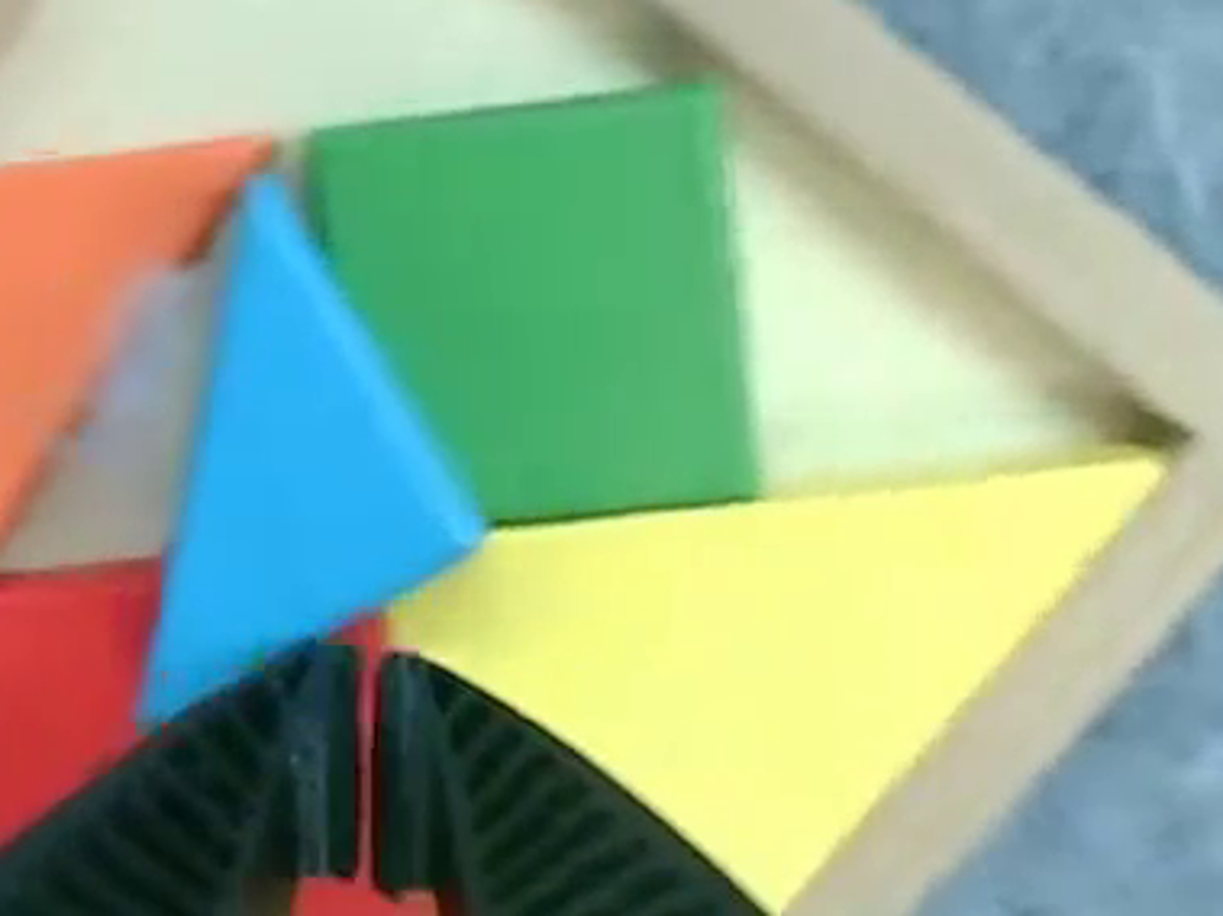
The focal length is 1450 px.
| the green square physical width | 3.0 cm |
| the yellow triangle at (753, 662) range from camera | 12.8 cm |
| estimated depth of the green square | 12.3 cm |
